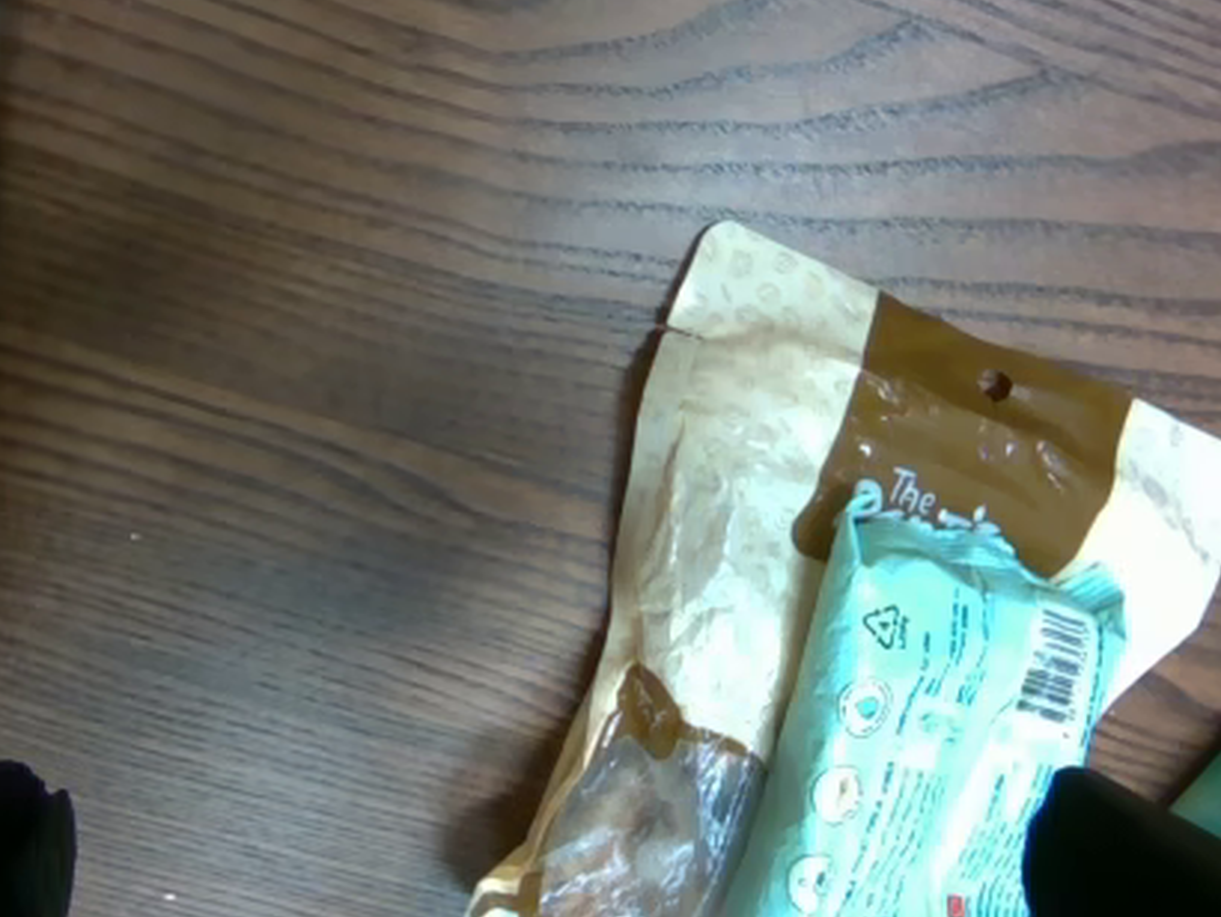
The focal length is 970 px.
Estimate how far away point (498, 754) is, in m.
0.256
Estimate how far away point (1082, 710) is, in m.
0.215
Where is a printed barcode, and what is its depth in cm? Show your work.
Location: (1058, 659)
Opposite edges: (1042, 715), (1069, 617)
Span in pixels = sqrt((1069 - 1042)**2 + (715 - 617)**2) = 102 px
Real span ~ 2.3 cm
Depth = focal length * real span / span in pixels = 970 * 2.3 / 102 = 21.9 cm
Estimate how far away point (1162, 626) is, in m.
0.238
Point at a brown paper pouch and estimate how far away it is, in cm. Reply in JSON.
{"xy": [826, 400], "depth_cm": 21.4}
